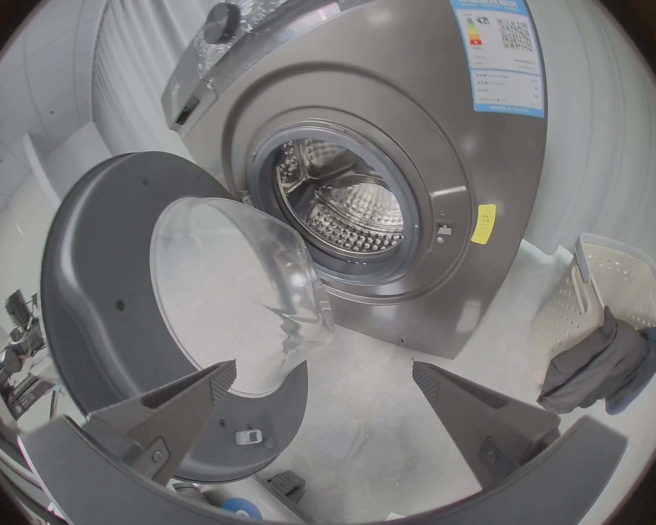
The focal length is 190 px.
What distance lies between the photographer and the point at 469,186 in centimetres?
16.3

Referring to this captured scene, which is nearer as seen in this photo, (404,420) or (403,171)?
(403,171)

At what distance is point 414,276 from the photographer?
299mm

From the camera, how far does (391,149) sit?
0.183m

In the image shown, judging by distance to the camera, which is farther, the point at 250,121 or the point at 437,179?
the point at 250,121

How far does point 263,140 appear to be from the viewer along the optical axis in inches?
9.59

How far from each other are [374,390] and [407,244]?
0.465 metres

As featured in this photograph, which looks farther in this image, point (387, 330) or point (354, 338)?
point (354, 338)

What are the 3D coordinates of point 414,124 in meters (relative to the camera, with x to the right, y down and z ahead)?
(0.083, -0.133, 0.150)

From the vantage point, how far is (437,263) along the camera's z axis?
25.6cm

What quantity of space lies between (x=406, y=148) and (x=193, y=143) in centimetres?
41.6

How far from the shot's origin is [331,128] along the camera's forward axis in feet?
0.633

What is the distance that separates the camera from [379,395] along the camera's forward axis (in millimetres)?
476

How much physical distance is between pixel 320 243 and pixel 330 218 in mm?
145

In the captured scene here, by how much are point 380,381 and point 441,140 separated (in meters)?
0.597

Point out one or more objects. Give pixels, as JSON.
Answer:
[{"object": "clothes", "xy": [602, 367]}]

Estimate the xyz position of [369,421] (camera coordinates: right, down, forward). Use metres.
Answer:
(0.121, 0.445, 0.429)

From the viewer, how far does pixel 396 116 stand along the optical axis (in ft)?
0.499
